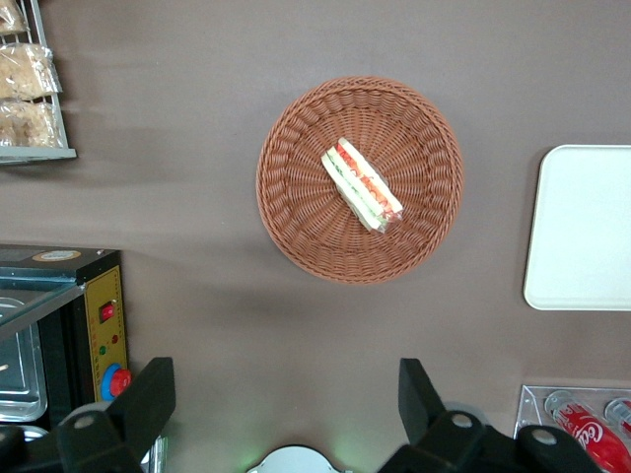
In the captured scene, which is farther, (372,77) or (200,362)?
(200,362)

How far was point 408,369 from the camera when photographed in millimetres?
135

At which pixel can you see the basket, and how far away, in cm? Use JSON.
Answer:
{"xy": [296, 206], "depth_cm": 59.5}

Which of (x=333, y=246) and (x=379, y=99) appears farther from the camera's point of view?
(x=333, y=246)

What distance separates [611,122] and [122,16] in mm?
739

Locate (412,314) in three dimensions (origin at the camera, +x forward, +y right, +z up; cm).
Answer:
(64.5, 15.9, -12.4)

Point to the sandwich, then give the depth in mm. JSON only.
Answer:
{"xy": [362, 186], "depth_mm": 504}

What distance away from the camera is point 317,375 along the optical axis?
67.4 centimetres

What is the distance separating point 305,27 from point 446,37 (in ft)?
0.670

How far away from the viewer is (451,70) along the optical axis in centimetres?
55.8

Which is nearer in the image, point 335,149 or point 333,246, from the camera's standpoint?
point 335,149

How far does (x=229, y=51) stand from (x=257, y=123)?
109mm

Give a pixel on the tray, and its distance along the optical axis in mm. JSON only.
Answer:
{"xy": [582, 226], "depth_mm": 604}

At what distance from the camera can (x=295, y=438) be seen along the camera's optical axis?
703mm

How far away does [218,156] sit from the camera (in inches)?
23.33

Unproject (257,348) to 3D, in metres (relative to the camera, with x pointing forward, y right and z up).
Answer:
(0.664, -0.105, -0.185)

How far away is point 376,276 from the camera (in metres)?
0.577

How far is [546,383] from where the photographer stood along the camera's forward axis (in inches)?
26.35

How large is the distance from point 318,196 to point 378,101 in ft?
0.529

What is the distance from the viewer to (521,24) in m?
0.543
